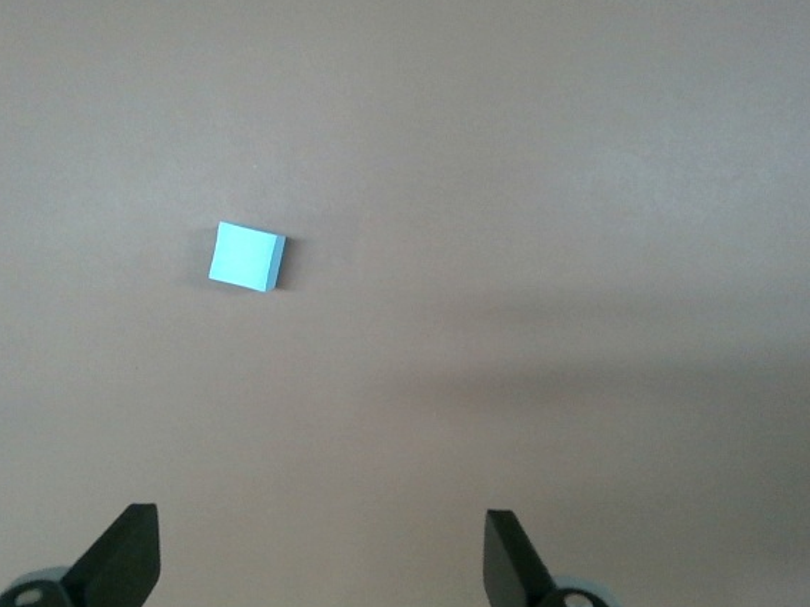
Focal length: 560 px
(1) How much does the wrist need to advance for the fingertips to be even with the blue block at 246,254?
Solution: about 40.8 cm
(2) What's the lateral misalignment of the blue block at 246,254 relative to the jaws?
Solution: 10.3 cm left
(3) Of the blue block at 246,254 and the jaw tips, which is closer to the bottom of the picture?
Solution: the jaw tips
